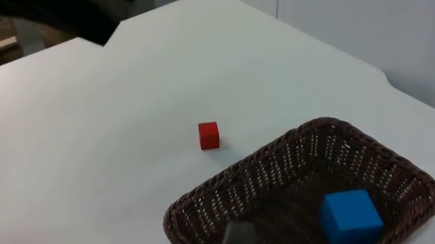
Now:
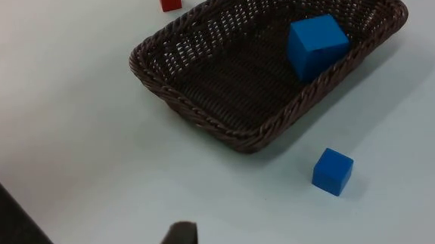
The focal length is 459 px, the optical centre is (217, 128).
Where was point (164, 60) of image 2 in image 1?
[197, 216]
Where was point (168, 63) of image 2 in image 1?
[200, 219]
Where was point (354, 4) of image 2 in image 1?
[390, 175]
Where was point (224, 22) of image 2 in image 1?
[259, 178]
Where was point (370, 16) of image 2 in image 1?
[405, 190]
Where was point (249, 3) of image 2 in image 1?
[285, 159]
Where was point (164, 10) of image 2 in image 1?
[202, 149]
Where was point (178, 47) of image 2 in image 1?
[212, 204]
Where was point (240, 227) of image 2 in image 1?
out of view
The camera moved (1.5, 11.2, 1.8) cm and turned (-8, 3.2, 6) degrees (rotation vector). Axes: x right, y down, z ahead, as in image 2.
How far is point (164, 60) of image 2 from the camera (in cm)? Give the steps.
Same point in image 1: (197, 216)
Lens distortion: small
Corrected for the turn = (197, 216) rotated by (8, -3.2, -6) degrees = (178, 154)
Parallax in y = 154 − 60 = 94 px
Pixels from centre = 154 − 128 = 26 px
Depth = (focal length × move down − pixels from centre × move ahead) ÷ parallax = (459 × 11.2 − 26 × 1.8) ÷ 94 = (5140.8 − 46.8) ÷ 94 = 5094 ÷ 94 = 54.2 cm
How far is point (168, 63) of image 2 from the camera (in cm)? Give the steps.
Same point in image 1: (200, 219)
Lens distortion: small
Corrected for the turn = (200, 219) rotated by (8, -3.2, -6) degrees = (181, 157)
Parallax in y = 157 − 63 = 94 px
Pixels from centre = 157 − 128 = 29 px
Depth = (focal length × move down − pixels from centre × move ahead) ÷ parallax = (459 × 11.2 − 29 × 1.8) ÷ 94 = (5140.8 − 52.2) ÷ 94 = 5088.6 ÷ 94 = 54.1 cm
